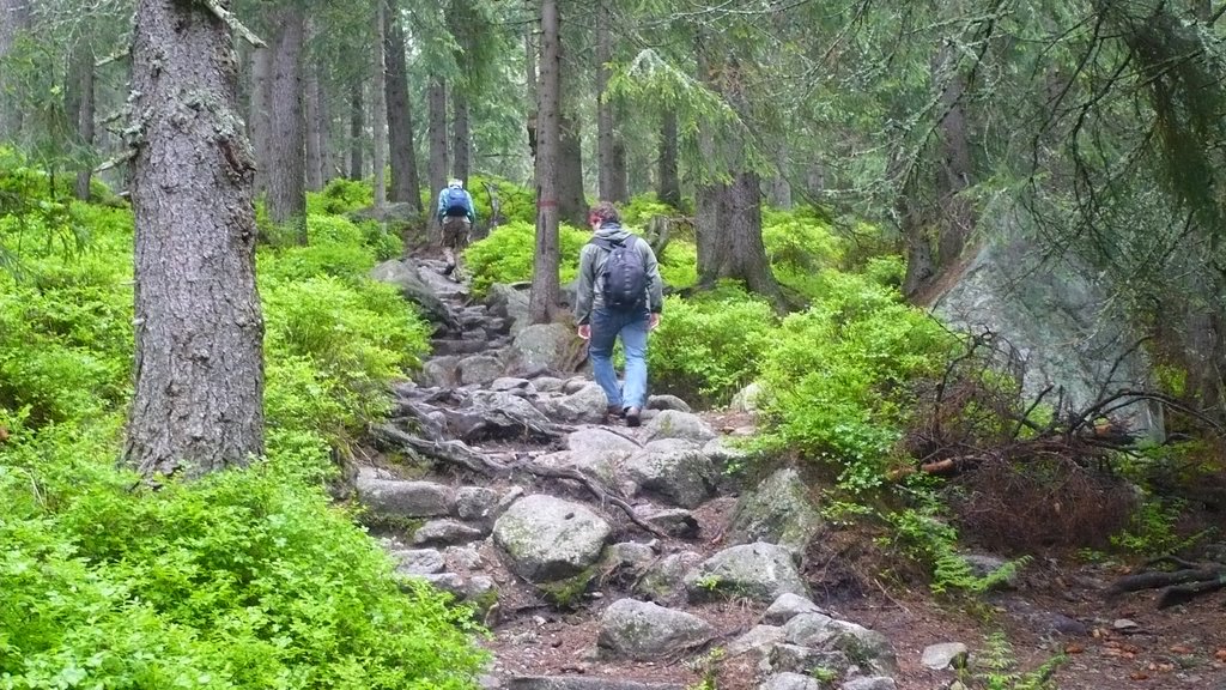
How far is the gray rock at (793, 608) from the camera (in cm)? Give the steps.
Edge pixels: (763, 621), (818, 606)
Physical size ≈ 32.3 cm
Size in the image = √((818 − 763)² + (621 − 606)²) = 57 px
Focal length ≈ 1050 px
Depth = focal length × physical size ÷ size in the image = 1050 × 32.3 ÷ 57 = 595.0 cm
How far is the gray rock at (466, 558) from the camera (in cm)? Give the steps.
Edge pixels: (445, 560), (482, 558)
Physical size ≈ 23.1 cm
Size in the image = √((482 − 445)² + (560 − 558)²) = 37 px
Depth = focal length × physical size ÷ size in the image = 1050 × 23.1 ÷ 37 = 655.5 cm
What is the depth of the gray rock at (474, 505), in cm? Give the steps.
Edge pixels: (454, 498), (499, 498)
Physical size ≈ 31.0 cm
Size in the image = 499 − 454 = 45 px
Depth = focal length × physical size ÷ size in the image = 1050 × 31.0 ÷ 45 = 723.3 cm
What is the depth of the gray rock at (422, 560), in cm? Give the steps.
Edge pixels: (395, 563), (445, 560)
Physical size ≈ 30.6 cm
Size in the image = √((445 − 395)² + (563 − 560)²) = 50 px
Depth = focal length × physical size ÷ size in the image = 1050 × 30.6 ÷ 50 = 642.6 cm
